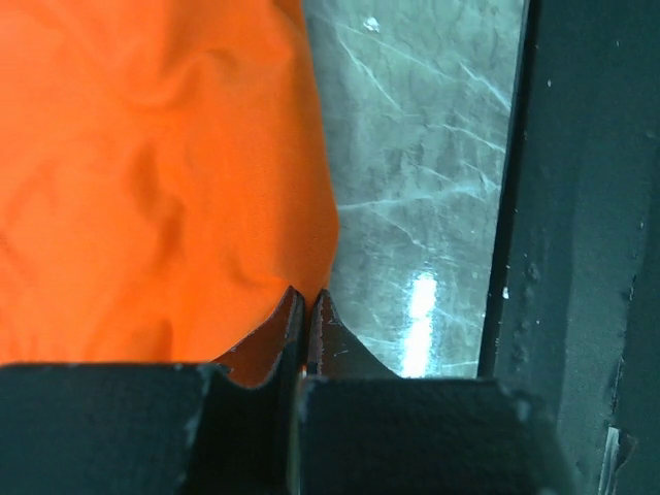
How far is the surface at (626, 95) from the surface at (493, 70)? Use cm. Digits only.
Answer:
6.4
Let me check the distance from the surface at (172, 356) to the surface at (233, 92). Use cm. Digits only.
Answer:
12.9
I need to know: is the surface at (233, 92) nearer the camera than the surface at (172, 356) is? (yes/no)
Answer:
Yes.
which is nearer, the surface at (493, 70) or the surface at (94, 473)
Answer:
surface at (94, 473)
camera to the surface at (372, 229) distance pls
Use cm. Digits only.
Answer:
20.6
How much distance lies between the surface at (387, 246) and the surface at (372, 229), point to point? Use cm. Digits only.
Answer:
1.2
